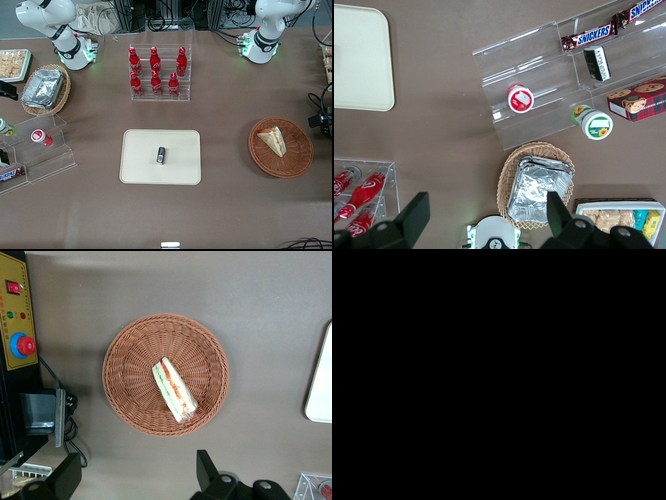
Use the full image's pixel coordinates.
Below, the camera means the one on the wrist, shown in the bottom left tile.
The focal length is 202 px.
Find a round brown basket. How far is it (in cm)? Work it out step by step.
Location: (130, 344)
Edge pixels: (102, 375), (229, 375)
Span in the image = 229 - 102 = 127 px
Actual span ≈ 29.1 cm
Depth = focal length * actual span / span in the image = 202 * 29.1 / 127 = 46.3 cm
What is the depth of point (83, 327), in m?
0.500
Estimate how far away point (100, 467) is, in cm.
60.2
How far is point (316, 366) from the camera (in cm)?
49.7
